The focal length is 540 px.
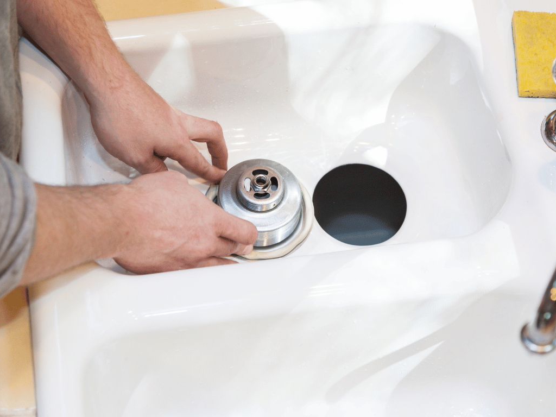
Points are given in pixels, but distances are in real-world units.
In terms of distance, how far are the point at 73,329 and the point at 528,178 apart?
0.48m

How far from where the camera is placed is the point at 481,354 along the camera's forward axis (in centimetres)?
56

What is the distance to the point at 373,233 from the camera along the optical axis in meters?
0.73

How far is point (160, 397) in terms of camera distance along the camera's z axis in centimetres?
58

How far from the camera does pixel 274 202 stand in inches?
27.1

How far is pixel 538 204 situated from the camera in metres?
0.55

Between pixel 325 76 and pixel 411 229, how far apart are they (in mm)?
250

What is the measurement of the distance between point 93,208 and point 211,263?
0.16 m

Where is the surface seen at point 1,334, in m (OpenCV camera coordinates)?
(-0.26, 0.12, 0.52)

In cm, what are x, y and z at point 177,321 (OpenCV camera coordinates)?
(-10, 11, 51)

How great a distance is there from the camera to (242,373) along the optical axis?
22.9 inches

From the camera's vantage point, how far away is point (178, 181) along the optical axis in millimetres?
604

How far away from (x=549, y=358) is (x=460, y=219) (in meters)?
0.22

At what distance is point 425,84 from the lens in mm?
757

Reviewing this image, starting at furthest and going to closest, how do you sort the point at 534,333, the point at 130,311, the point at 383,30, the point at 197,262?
the point at 383,30, the point at 197,262, the point at 130,311, the point at 534,333

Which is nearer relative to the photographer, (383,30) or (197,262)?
(197,262)

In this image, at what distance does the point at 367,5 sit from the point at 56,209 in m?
0.48

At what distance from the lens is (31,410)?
48 centimetres

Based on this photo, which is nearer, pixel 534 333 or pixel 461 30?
pixel 534 333

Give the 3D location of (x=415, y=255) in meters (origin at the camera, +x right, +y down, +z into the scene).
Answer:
(0.14, 0.05, 0.53)

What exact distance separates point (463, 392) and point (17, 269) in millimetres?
460

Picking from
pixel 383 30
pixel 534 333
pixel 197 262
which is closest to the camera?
pixel 534 333

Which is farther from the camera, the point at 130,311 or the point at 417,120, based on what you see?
the point at 417,120
